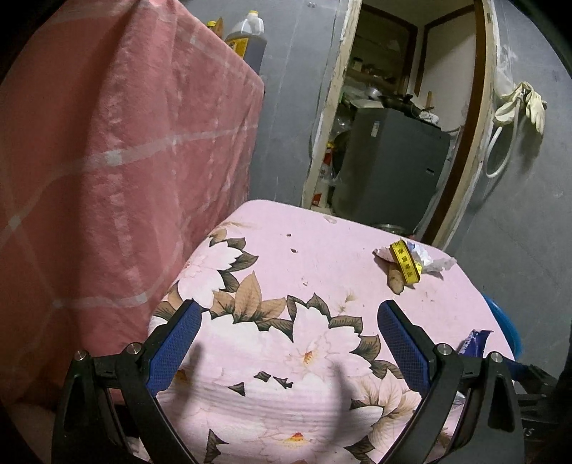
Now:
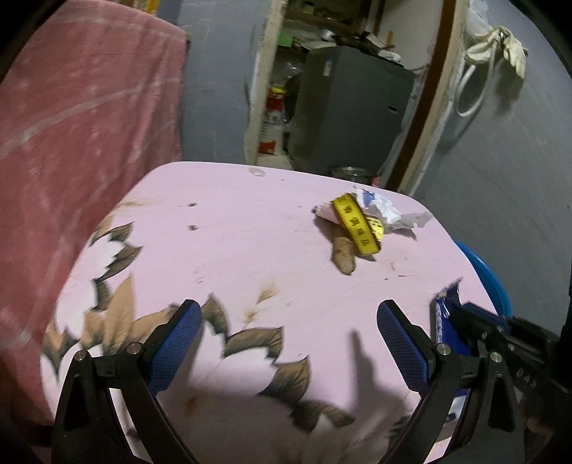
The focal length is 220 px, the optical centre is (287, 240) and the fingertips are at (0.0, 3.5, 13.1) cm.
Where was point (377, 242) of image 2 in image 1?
[417, 275]
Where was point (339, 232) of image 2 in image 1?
[392, 267]
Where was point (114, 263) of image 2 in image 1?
[237, 263]
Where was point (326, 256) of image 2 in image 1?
[384, 281]
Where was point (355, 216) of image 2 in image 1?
[405, 255]
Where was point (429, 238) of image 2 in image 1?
[453, 281]
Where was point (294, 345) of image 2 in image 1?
[369, 327]
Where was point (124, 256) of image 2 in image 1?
[245, 259]
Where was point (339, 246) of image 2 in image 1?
[393, 275]
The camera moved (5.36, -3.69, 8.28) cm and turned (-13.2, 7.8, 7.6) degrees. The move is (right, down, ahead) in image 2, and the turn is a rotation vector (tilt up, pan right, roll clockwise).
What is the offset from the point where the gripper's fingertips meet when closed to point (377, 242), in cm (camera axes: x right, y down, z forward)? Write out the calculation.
Match in image 1: (417, 275)
Lens distortion: too large to triangulate
Depth by eye ≈ 18.4 cm
Right of the camera ≈ 8.0 cm
Down from the camera ≈ 0.2 cm
Offset = (right, down, depth) - fingertips = (8.0, 0.2, 18.4) - (0.0, 3.5, 13.1) = (8.0, -3.3, 5.3) cm
Would closing now pinch that exact spot? no
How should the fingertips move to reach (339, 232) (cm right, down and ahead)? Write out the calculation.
Match in image 1: (392, 267)
Lens distortion: small
Corrected for the turn = (392, 267) rotated by (13.2, -7.8, -7.6) degrees = (357, 205)
Disparity in y = 205 - 232 = -27 px
Pixels from centre = 205 - 240 = -35 px
Depth = (focal length * move down - pixels from centre * move ahead) / disparity = (220 * (-3.69) - (-35) * 8.28) / (-27) = (-811.8 - (-289.8)) / (-27) = -522 / (-27) = 19.3 cm
Right of the camera = (x - centre x) * depth / focal length = (339 - 287) * 19.3 / 220 = 4.6 cm
Down from the camera = (y - centre y) * depth / focal length = (232 - 240) * 19.3 / 220 = -0.7 cm
Offset = (right, down, depth) - fingertips = (4.6, -0.7, 19.3) - (0.0, 3.5, 13.1) = (4.6, -4.2, 6.2) cm
Would closing now pinch that exact spot? no
